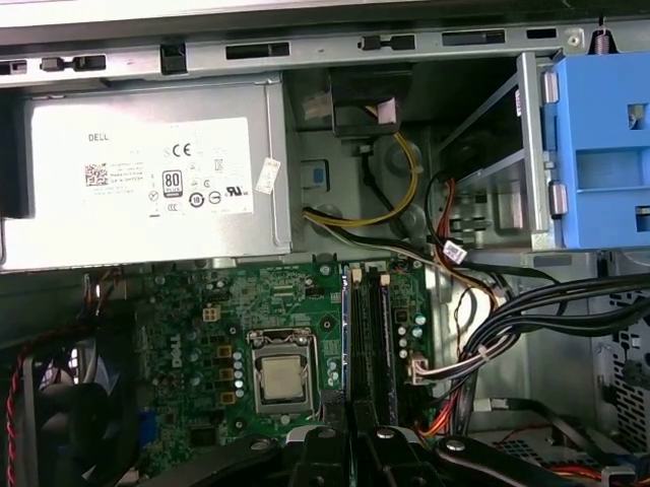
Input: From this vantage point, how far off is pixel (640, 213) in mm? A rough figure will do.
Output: 165 millimetres
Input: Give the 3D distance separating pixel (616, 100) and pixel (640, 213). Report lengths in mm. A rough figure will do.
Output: 48 millimetres
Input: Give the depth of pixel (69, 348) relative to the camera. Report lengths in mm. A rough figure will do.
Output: 211 millimetres
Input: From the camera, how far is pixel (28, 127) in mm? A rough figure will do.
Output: 179 millimetres
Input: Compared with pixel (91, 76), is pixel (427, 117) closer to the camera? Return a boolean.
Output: False
